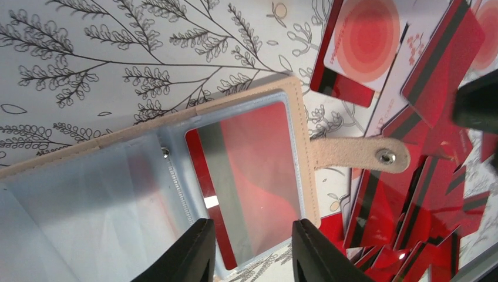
[request] What is the maximum extent of the snap strap? Reply in plain English.
[reply] That's around 5.5 centimetres.
[request] What distance separates the snap strap from the camera? Reply in plain English.
[reply] The depth is 15.3 centimetres.
